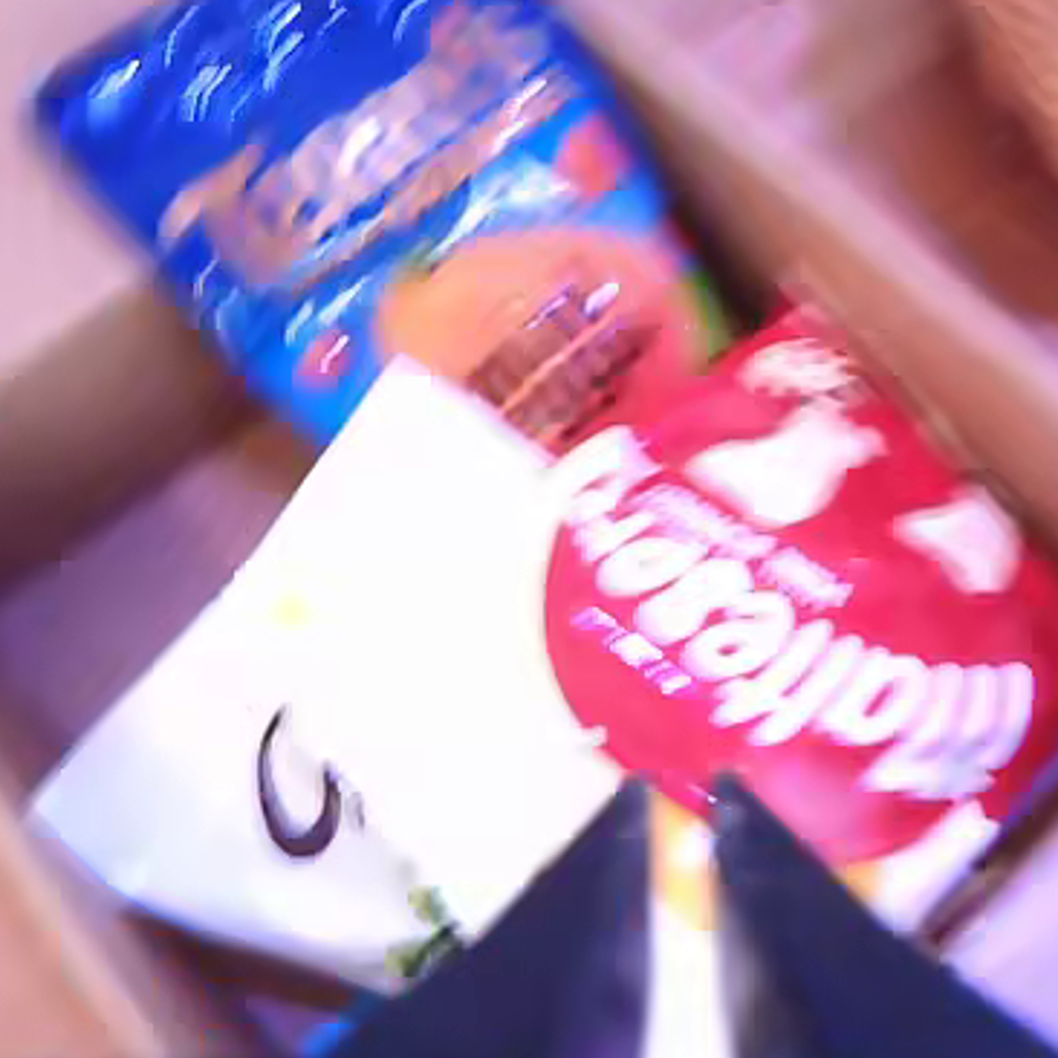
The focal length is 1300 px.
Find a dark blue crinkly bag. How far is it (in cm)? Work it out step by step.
Location: (368, 154)
Opposite edges: (208, 331), (596, 74)
Apparent size = √((596 − 208)² + (331 − 74)²) = 465 px
Physical size ≈ 10.0 cm
Depth = focal length × physical size ÷ apparent size = 1300 × 10.0 ÷ 465 = 28.0 cm
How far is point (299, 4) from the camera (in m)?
0.271
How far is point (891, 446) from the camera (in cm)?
26.5
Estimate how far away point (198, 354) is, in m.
0.284
